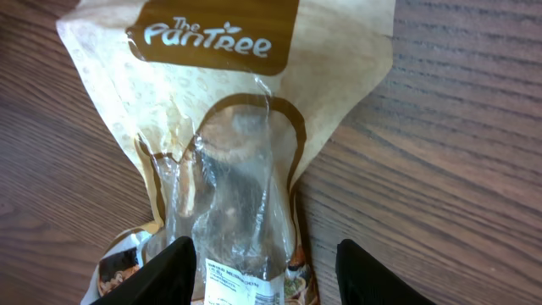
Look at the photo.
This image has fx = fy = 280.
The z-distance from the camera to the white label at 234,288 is 5.9 in.
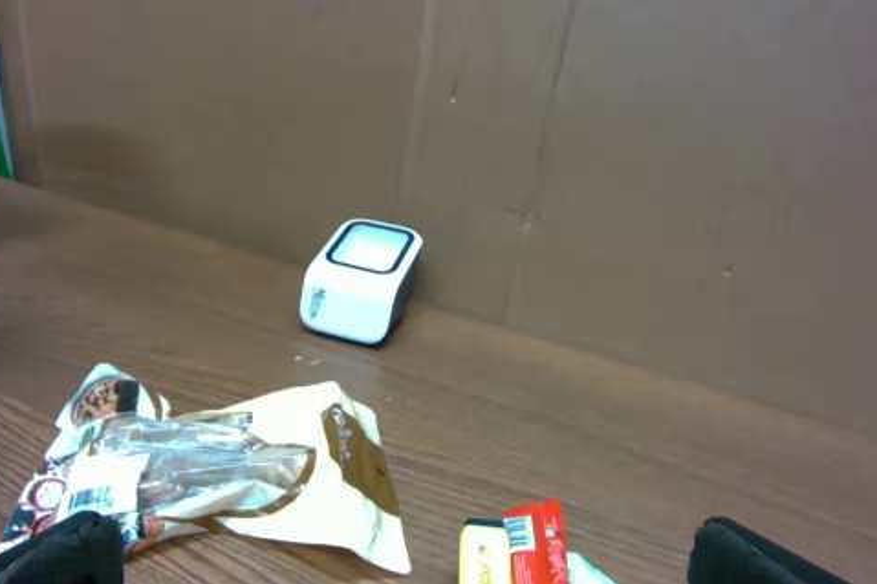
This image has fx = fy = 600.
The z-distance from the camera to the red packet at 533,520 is 12.9 in.
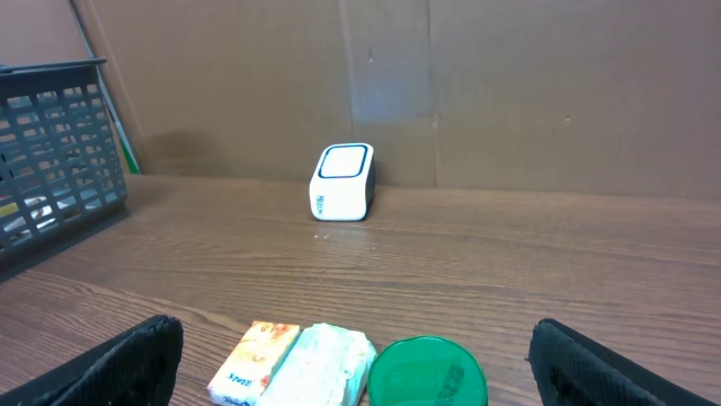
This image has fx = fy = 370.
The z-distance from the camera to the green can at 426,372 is 8.1 in.
